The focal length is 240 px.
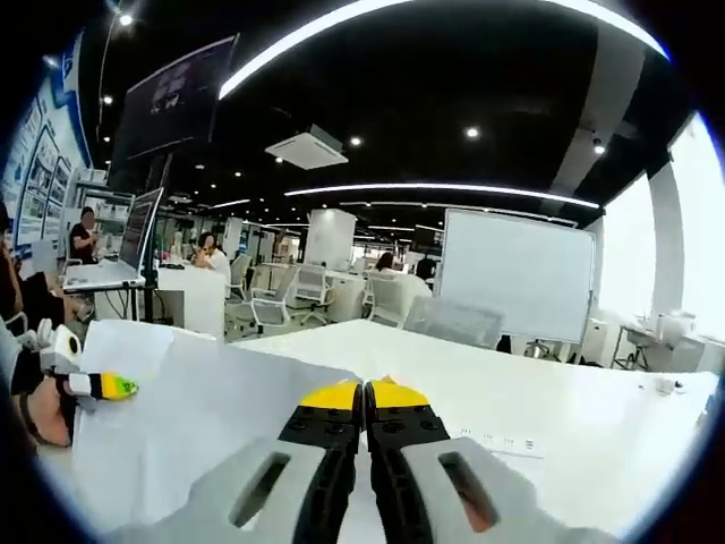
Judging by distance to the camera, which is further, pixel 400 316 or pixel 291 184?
pixel 291 184

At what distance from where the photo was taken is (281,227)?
5.159m

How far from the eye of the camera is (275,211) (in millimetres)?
4978

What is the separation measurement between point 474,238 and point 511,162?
2.881 meters

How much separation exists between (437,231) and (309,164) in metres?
2.245

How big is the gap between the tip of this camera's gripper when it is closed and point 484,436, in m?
0.347

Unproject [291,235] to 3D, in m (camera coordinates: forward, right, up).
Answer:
(5.101, -1.582, 0.892)

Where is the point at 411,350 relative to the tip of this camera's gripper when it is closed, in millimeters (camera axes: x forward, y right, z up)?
(629, 151, -196)

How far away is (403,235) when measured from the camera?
16.405 ft

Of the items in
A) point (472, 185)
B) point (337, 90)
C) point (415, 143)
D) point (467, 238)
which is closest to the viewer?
point (467, 238)

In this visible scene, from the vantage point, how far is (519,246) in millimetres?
1015

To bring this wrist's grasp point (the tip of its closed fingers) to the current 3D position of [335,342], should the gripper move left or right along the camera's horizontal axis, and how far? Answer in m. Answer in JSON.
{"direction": "left", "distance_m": 0.098}

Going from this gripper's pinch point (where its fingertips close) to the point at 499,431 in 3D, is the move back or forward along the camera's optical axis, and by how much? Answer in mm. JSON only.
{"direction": "forward", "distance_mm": 185}

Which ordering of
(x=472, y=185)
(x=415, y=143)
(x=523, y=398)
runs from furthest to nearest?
(x=472, y=185) → (x=415, y=143) → (x=523, y=398)

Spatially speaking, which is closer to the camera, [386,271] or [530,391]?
[530,391]

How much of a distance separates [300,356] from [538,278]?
113.5 cm

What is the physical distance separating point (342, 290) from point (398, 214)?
229.6 centimetres

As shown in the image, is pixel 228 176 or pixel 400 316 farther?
pixel 228 176

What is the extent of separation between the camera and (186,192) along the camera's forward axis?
4439 mm

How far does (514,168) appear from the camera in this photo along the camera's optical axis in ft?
9.670

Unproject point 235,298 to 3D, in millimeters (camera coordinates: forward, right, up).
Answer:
(2559, -1527, -279)

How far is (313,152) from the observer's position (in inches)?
119.49

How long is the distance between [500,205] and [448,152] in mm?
2165

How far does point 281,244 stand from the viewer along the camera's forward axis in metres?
5.146

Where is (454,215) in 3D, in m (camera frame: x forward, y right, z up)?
(1.146, 0.475, 0.307)

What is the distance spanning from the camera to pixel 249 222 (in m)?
5.160

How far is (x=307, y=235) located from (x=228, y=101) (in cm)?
323.7
